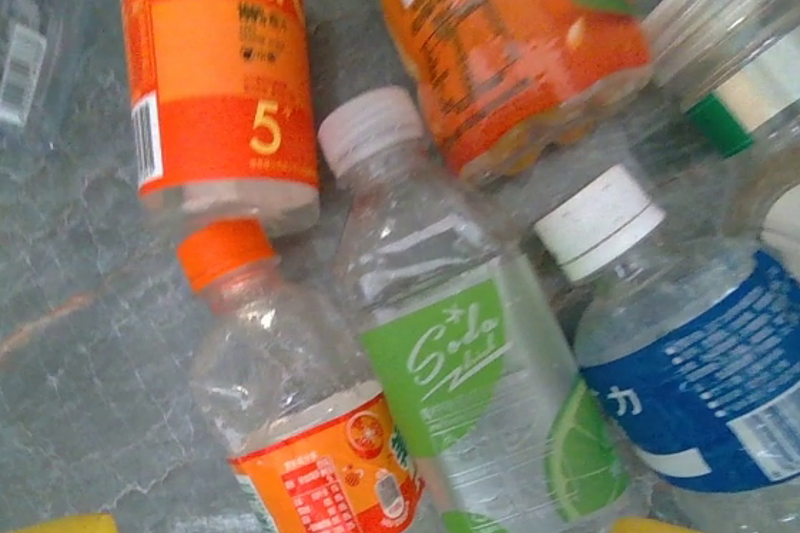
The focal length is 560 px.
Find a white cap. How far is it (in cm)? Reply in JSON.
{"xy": [613, 214], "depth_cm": 15.3}
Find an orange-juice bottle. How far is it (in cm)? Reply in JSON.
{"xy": [518, 71], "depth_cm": 14.1}
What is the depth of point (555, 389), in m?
0.15
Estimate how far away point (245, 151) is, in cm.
15.9
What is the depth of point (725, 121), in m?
0.16
